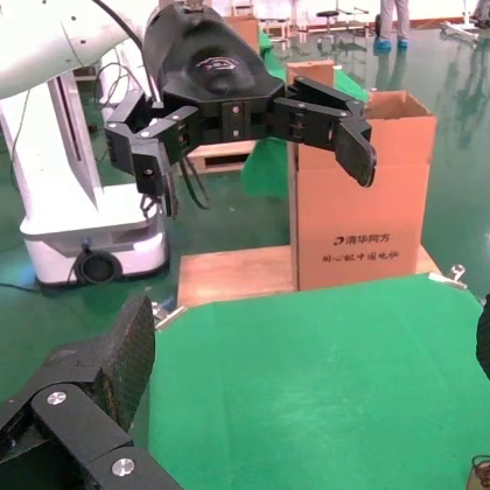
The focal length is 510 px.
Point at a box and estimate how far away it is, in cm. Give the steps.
Pixel: (357, 224)
Edge pixels: (291, 192), (426, 188)
Size in the image = √((426 − 291)² + (192 − 188)²) = 135 px
True size ≈ 38.5 cm
Distance = focal length × true size ÷ size in the image = 510 × 38.5 ÷ 135 = 145.4 cm
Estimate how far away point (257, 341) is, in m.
0.871
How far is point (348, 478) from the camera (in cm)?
64.5
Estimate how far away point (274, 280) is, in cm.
199.3
